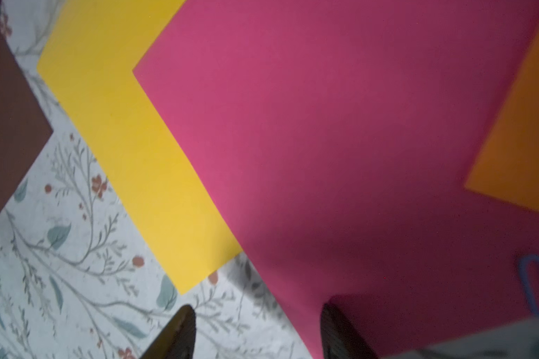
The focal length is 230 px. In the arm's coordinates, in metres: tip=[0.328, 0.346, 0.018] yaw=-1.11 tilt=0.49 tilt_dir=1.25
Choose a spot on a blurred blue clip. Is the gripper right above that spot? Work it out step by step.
Blurred blue clip: pixel (534, 287)
Going straight down, the gripper lands at: (269, 306)
Error right in the picture ≈ 0.082 m
Error up in the picture ≈ 0.026 m
Picture right, in the arm's axes = (cos(yaw), sin(yaw)) = (cos(-1.11), sin(-1.11)) = (0.445, -0.896)
Picture up, in the arm's axes = (-sin(yaw), cos(yaw)) = (0.896, 0.445)
Move = error right × picture right + error up × picture up = 0.082 × (0.445, -0.896) + 0.026 × (0.896, 0.445) = (0.060, -0.062) m
New position = tip + move = (0.328, 0.346) + (0.060, -0.062) = (0.388, 0.284) m
Length of the move = √(0.060² + (-0.062)²) = 0.086 m
Lined up (within 0.02 m)? 0.086 ≥ 0.02, so no
